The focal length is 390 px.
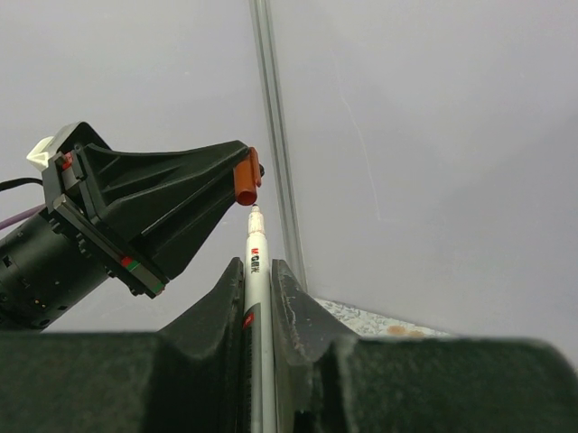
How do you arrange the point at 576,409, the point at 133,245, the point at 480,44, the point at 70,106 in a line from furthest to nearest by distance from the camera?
the point at 480,44 → the point at 70,106 → the point at 133,245 → the point at 576,409

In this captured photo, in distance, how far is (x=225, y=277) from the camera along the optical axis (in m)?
0.119

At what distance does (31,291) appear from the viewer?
20.2cm

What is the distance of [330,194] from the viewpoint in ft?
2.912

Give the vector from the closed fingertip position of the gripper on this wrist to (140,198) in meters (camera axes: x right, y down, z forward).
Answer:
(-0.062, -0.029, 0.039)

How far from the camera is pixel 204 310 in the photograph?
0.092 m

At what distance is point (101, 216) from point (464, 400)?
184mm

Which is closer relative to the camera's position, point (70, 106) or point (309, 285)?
point (70, 106)

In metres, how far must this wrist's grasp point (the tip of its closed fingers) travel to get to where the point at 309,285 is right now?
0.892

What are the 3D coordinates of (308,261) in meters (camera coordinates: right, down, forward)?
(0.047, 0.113, 0.994)

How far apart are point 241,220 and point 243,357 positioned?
29.99 inches

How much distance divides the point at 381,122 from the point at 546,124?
263 mm

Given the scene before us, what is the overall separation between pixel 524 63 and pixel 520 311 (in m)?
0.420

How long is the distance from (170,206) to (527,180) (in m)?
0.634

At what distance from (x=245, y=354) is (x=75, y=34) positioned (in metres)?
0.642

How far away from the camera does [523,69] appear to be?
606mm

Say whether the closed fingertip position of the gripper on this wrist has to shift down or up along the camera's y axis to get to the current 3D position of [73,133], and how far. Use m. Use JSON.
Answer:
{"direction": "up", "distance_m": 0.080}

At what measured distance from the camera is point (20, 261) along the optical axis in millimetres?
200

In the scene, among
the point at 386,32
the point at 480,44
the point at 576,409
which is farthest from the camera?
the point at 386,32

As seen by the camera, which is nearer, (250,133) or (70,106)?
(70,106)

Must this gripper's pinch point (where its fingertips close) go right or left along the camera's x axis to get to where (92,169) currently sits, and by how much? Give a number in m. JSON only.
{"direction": "left", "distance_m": 0.103}

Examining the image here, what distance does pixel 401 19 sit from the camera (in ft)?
2.240

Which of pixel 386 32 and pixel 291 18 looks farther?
pixel 291 18

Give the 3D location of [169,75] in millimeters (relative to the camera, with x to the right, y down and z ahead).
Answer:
(-217, -255, 692)

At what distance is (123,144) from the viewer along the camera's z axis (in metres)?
0.632

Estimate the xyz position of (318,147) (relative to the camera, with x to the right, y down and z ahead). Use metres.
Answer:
(0.062, -0.151, 0.866)

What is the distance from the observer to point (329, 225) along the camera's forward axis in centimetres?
91.6
